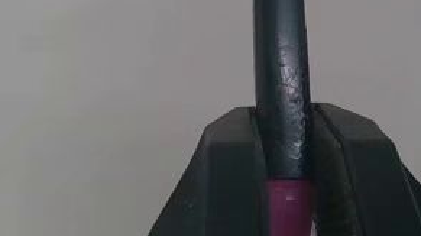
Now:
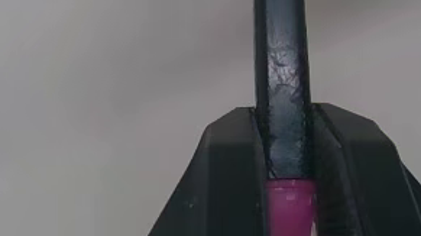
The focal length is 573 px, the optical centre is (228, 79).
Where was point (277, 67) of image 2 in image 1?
moved
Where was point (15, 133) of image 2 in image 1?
out of view
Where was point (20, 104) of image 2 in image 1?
out of view
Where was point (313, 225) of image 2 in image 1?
on the gripper
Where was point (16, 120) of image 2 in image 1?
out of view
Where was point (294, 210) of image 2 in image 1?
moved
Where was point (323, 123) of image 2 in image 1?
on the gripper
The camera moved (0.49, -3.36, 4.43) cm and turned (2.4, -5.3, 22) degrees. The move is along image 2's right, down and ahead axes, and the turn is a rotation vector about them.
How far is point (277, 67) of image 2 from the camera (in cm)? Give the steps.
Same point in image 1: it moved, so can't triangulate
Depth ≈ 9.7 cm
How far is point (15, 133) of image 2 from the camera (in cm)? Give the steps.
Same point in image 1: out of view, so can't triangulate
Depth ≈ 25.4 cm
